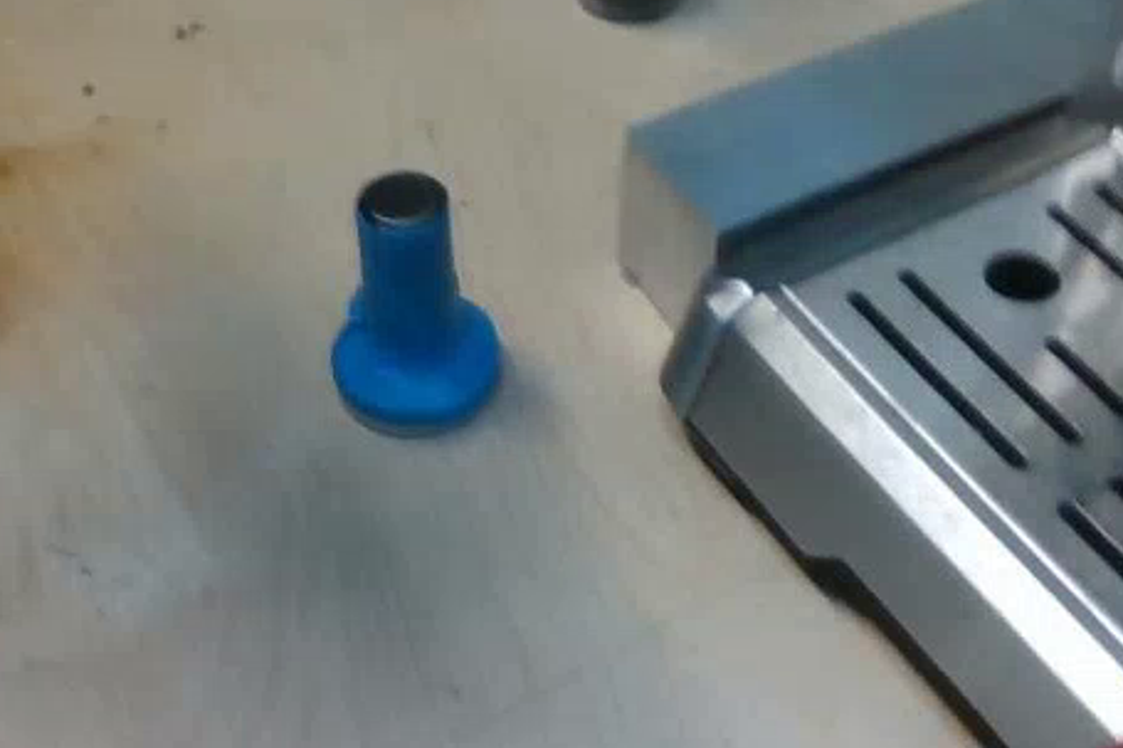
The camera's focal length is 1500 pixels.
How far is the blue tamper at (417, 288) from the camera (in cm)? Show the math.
True size ≈ 7.4 cm
Opposite edges: (417, 174), (417, 433)
Size in the image = 433 − 174 = 259 px
Distance from the camera = focal length × true size / size in the image = 1500 × 7.4 / 259 = 42.9 cm
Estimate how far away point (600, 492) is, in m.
0.430
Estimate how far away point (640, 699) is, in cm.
39.0
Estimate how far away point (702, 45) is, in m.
0.543
